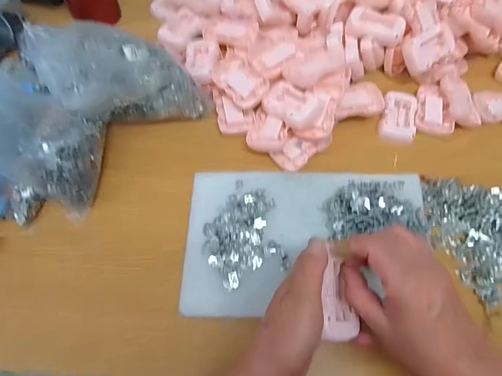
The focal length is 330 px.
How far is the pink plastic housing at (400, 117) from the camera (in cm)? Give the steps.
Edge pixels: (398, 91), (398, 143)
Actual size: about 7.9 cm
Apparent size = 143 - 91 = 52 px
Depth = focal length * actual size / apparent size = 330 * 7.9 / 52 = 50.1 cm
